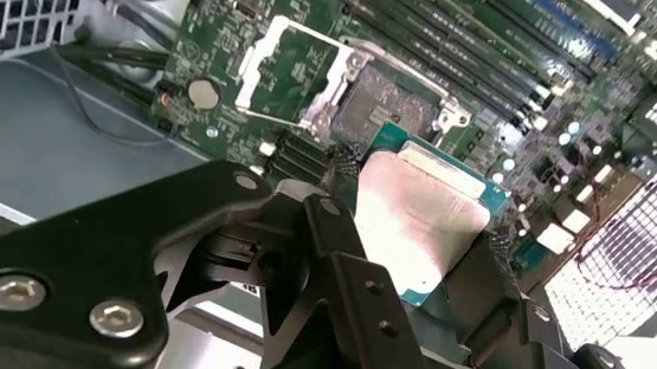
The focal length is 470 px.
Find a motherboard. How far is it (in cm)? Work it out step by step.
Location: (516, 68)
Edge pixels: (153, 109), (632, 109)
Apparent size = 632 − 153 = 479 px
True size ≈ 33.1 cm
Distance from the camera = focal length × true size ÷ apparent size = 470 × 33.1 ÷ 479 = 32.5 cm
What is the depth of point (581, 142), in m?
0.329
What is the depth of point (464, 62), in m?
0.305
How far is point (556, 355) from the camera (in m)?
0.099
